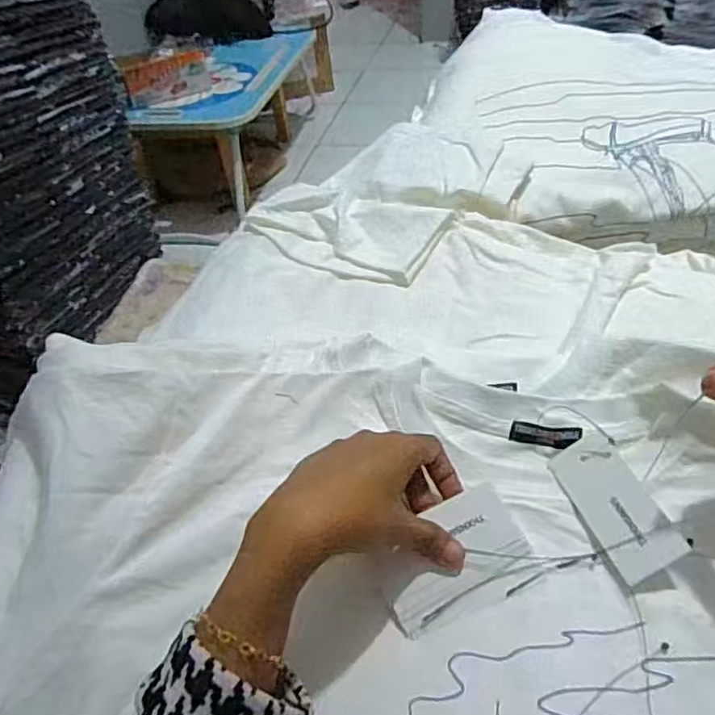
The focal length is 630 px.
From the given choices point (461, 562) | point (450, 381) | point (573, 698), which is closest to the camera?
point (573, 698)

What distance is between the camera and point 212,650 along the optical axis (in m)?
0.291

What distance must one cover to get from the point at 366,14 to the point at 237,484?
2685 millimetres

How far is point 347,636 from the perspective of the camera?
370 millimetres

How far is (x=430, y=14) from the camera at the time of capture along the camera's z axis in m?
2.388

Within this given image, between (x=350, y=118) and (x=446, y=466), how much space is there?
1611 millimetres

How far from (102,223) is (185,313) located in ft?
1.905

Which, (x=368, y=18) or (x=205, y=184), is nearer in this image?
(x=205, y=184)

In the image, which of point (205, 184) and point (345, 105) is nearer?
point (205, 184)

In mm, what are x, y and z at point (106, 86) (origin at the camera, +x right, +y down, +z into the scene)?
(-390, -420, 990)

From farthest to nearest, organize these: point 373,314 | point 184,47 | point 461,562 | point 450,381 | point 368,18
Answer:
point 368,18 → point 184,47 → point 373,314 → point 450,381 → point 461,562

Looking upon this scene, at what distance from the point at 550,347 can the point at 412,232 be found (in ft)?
0.541

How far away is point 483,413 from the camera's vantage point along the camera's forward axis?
430mm

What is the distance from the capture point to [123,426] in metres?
0.404

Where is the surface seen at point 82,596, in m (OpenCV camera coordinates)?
(-0.156, 0.136, 0.362)

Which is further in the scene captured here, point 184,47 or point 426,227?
point 184,47

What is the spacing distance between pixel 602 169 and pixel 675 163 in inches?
2.99

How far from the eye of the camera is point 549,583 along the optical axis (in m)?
0.365

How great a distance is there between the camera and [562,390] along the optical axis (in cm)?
42.7

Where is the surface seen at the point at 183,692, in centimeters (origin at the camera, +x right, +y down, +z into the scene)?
(-7.8, 15.0, 28.4)

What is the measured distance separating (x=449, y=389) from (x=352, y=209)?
0.229 m

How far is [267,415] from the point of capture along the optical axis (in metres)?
0.445

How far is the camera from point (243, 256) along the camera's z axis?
1.838 feet
